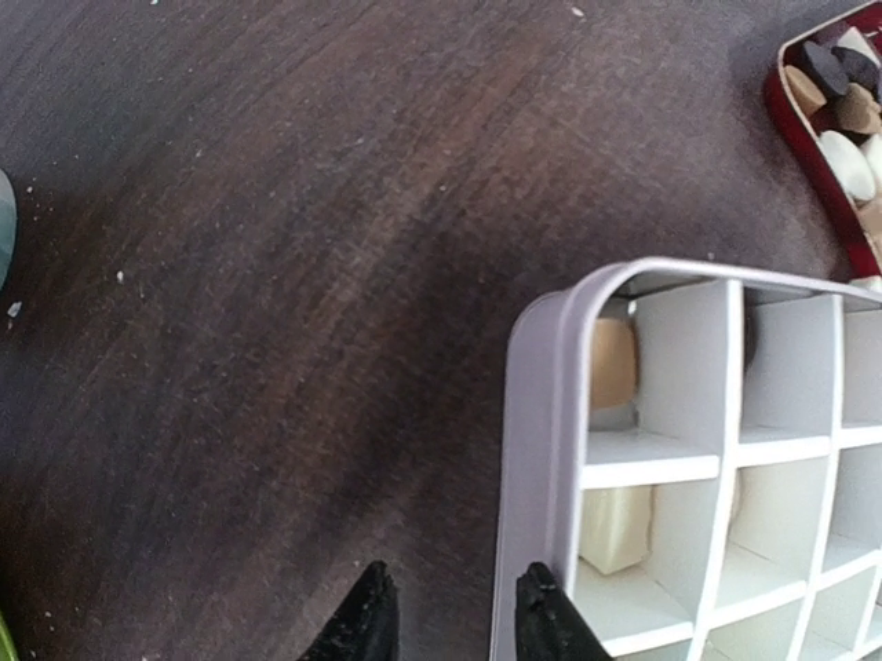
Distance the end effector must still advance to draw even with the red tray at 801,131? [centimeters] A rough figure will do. 11 cm
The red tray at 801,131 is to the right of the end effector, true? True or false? True
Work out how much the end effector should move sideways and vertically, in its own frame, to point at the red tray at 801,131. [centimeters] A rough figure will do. Right 15 cm; up 11 cm
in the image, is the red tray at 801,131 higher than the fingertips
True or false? True
